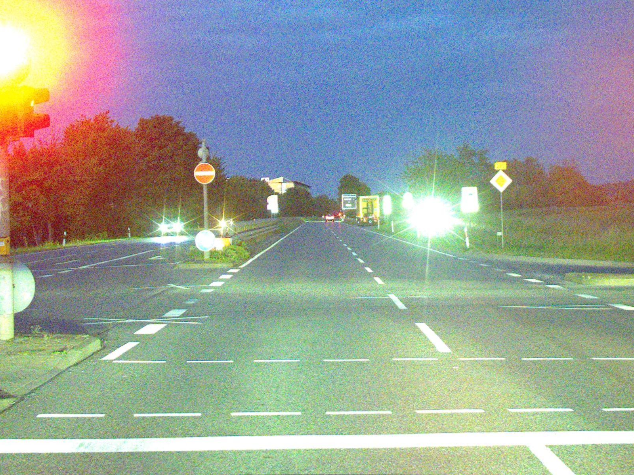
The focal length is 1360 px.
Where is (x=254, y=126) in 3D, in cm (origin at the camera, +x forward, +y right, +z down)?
(3908, -178, -317)

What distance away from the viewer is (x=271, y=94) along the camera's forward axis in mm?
39118

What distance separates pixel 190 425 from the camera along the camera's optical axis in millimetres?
9649

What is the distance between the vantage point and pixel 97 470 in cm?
800

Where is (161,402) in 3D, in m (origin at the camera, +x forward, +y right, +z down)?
(10.84, -1.25, 1.31)

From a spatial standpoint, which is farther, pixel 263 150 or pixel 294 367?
pixel 263 150

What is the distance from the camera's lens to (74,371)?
1309 cm

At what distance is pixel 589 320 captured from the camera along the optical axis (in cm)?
1949

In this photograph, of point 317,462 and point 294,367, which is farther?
point 294,367

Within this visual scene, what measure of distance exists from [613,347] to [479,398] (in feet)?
15.9

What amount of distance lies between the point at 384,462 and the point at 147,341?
821 centimetres

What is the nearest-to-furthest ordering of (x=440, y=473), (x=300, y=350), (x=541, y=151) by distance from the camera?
(x=440, y=473), (x=300, y=350), (x=541, y=151)

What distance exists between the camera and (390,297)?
24801 millimetres

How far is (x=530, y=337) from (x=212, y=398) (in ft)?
21.6

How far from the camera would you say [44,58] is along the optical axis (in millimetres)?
15095

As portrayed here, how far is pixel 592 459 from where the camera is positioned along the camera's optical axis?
8.36 m

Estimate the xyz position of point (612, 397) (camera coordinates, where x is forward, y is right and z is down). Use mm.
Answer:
(11254, 2454, 1320)

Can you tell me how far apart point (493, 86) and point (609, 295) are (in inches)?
989

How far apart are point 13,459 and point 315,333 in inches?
356

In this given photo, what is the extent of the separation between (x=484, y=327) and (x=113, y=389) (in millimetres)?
7445

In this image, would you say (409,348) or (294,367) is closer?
(294,367)

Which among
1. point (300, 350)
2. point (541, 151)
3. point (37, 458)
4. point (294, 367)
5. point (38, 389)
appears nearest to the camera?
point (37, 458)

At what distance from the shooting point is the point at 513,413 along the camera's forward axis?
34.0 feet
